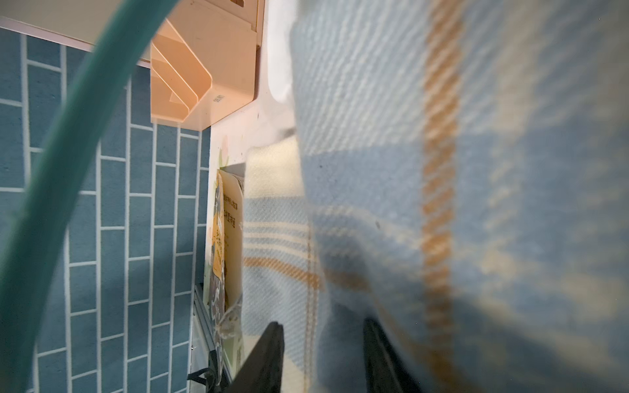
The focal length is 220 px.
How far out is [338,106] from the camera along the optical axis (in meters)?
0.07

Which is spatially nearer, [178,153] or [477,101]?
[477,101]

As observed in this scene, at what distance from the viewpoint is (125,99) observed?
1.371ft

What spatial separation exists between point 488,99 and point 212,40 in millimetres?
241

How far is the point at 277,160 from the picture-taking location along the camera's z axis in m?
0.14

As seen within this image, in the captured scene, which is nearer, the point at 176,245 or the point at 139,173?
the point at 139,173

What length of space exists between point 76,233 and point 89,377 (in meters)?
0.28

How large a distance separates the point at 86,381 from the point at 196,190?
0.42 meters

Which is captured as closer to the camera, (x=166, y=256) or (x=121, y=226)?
(x=121, y=226)

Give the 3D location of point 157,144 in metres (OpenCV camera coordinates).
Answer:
(-0.331, -0.113, 0.456)

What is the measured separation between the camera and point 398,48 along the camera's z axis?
55 mm

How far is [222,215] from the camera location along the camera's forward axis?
28.2 centimetres

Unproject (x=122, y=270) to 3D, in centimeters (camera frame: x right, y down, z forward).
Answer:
(-40.2, 12.7, 45.3)

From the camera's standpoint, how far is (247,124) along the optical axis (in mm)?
269

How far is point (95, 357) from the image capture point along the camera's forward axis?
0.45 metres

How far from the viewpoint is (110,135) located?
412 mm

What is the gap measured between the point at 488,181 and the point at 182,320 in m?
0.67

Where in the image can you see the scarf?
(374, 170)
